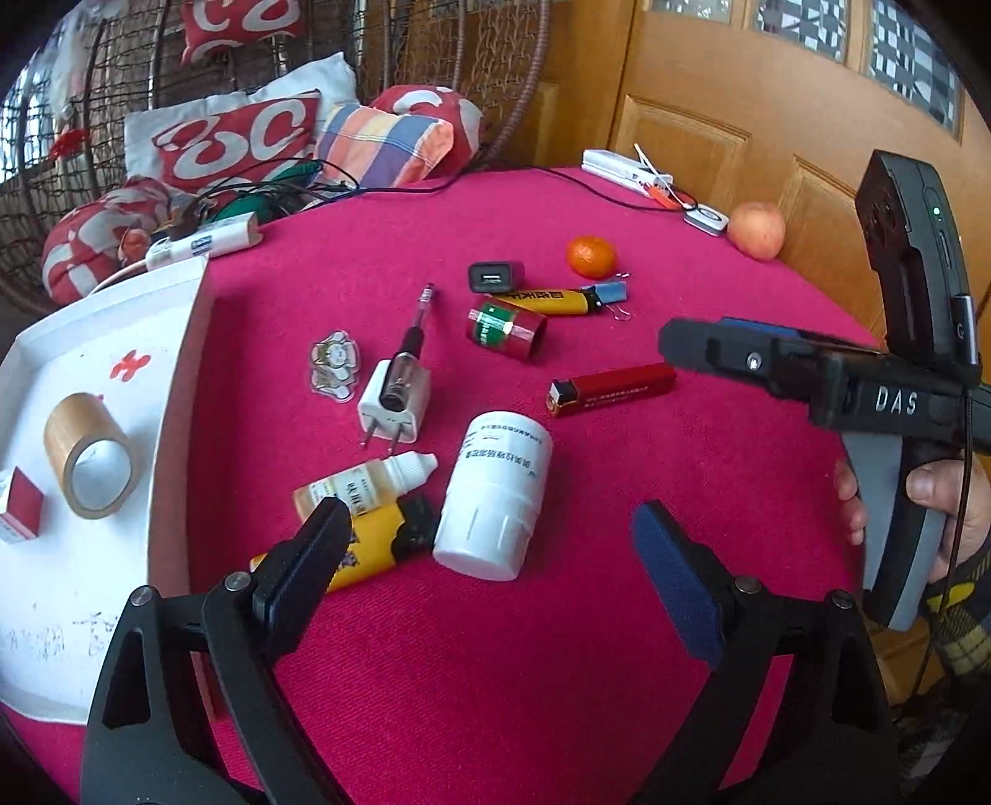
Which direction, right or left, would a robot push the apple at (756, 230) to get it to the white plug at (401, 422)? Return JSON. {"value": "left"}
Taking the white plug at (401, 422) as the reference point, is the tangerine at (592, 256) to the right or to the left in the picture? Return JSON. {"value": "right"}
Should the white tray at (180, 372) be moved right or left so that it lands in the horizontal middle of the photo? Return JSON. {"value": "right"}
